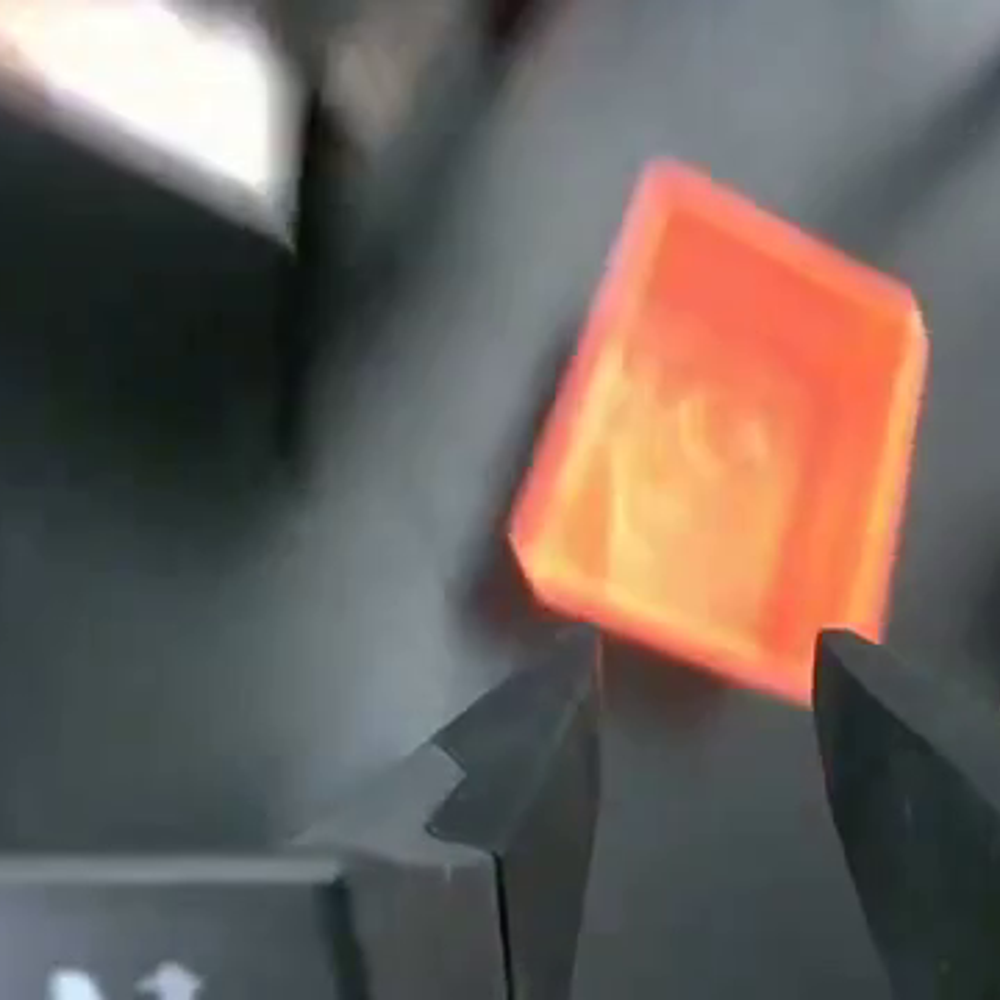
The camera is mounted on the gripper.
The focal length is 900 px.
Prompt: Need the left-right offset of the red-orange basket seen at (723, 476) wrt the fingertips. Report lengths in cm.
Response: Right 2.5 cm.

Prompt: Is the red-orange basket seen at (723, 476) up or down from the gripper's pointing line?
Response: Down.

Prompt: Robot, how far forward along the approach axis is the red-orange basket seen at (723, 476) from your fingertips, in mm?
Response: 237 mm.

